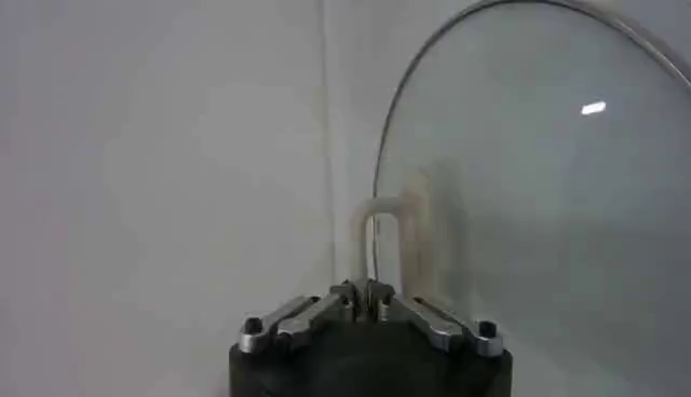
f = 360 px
Where along the depth axis is point (526, 100), counting from the camera? Report lengths in centimeters. -> 16.9 centimetres.
Tell me which of point (114, 52) and point (433, 126) is more distant from the lens. -> Point (114, 52).
i need the depth for point (517, 336)
Report lengths in centimeters. -> 18.4 centimetres.
How far into the scene is point (560, 282), counting from the camera? Report lengths in centimeters. -> 15.6 centimetres.
is point (588, 234) closer than 30 centimetres to the camera -> Yes.
Find the depth of point (583, 256). Report lengths in centimeters. -> 14.5 centimetres.
Calculate the distance from point (526, 100) to point (560, 282). Report lengths in centimeters. -> 8.5 centimetres.
